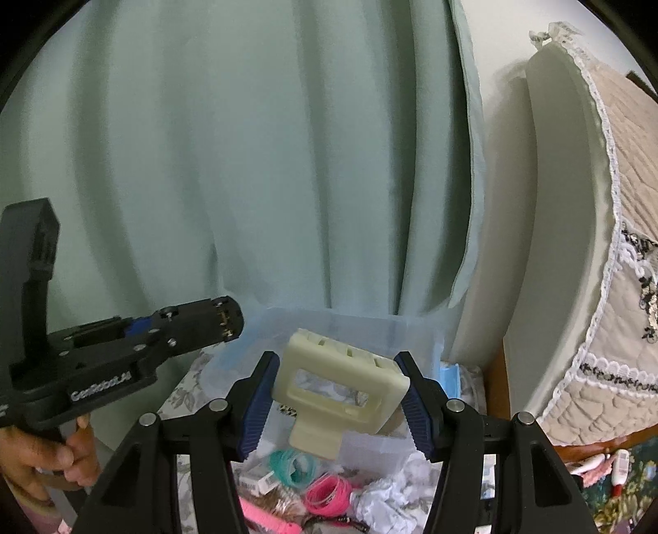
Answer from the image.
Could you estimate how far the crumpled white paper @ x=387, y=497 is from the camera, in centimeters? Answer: 21.4
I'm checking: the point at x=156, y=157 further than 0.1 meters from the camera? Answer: Yes
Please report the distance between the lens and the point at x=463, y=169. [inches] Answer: 10.5
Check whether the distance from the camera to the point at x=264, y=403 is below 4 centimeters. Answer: No
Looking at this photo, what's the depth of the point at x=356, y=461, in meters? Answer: 0.280
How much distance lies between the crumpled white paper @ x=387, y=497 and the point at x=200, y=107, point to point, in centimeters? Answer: 62.4
